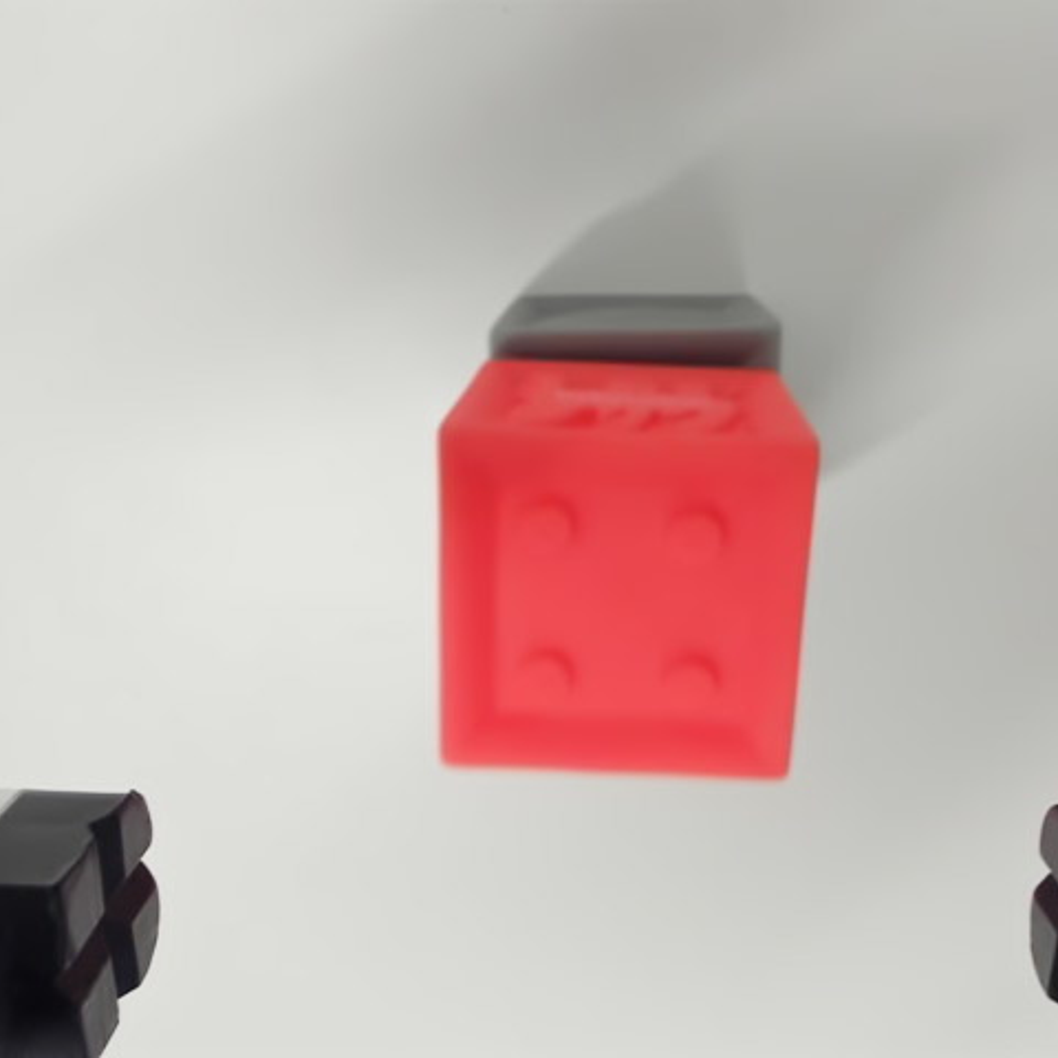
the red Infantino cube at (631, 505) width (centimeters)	5.3
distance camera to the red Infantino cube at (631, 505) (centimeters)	16.3
